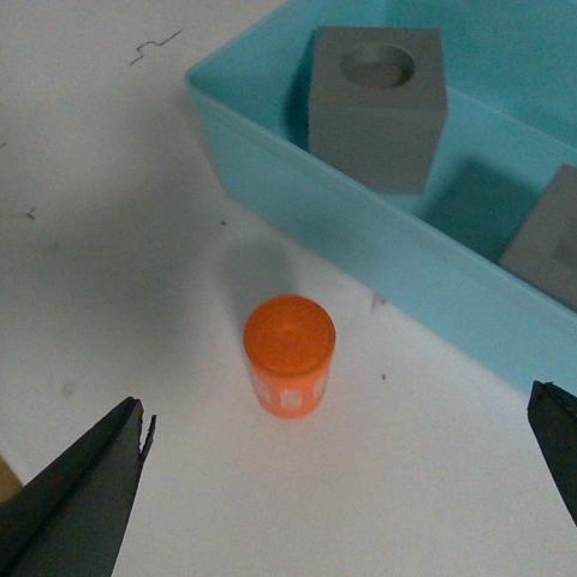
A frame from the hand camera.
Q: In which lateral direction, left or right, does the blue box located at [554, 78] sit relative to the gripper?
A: Right.
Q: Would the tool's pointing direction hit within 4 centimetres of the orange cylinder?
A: No.
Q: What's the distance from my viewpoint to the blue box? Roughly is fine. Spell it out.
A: Thirty-seven centimetres.
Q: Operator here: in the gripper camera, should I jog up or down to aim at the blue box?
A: Up.
